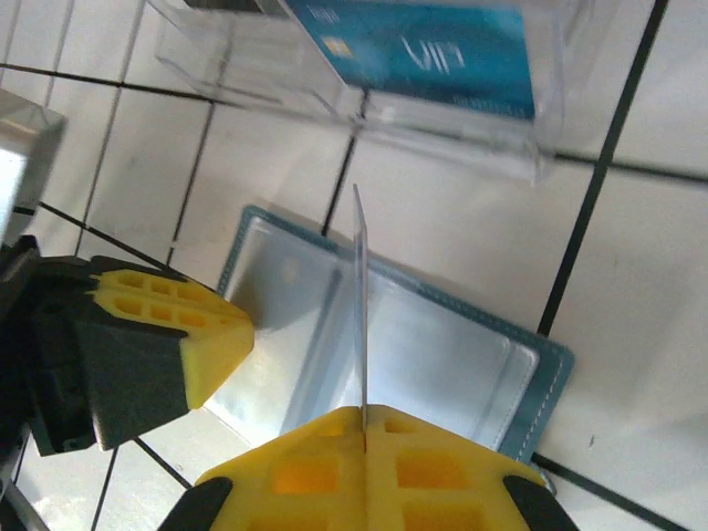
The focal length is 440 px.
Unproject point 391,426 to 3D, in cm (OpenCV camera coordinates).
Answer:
(0.7, 2.9, 8.1)

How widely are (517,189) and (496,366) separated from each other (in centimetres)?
6.3

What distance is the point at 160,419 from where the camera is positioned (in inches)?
6.51

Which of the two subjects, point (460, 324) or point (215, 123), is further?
point (215, 123)

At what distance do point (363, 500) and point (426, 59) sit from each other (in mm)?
134

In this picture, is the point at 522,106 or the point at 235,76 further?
the point at 235,76

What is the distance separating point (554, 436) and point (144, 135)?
0.908 ft

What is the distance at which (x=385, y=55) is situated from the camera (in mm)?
154

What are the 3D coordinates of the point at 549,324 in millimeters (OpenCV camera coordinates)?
(66, 18, 146)

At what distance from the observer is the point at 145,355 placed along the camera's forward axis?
0.500 ft

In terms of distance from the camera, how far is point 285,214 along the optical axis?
0.209 m

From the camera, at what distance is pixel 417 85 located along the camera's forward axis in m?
0.164

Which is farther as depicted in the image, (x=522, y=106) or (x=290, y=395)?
(x=290, y=395)

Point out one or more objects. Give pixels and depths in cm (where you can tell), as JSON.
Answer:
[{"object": "open card holder", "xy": [443, 354], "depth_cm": 15.6}, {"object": "blue card", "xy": [360, 300]}]

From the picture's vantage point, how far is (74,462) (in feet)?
0.922

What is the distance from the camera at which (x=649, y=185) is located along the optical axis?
135 mm

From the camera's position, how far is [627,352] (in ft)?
0.441

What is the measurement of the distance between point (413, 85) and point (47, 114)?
0.411ft
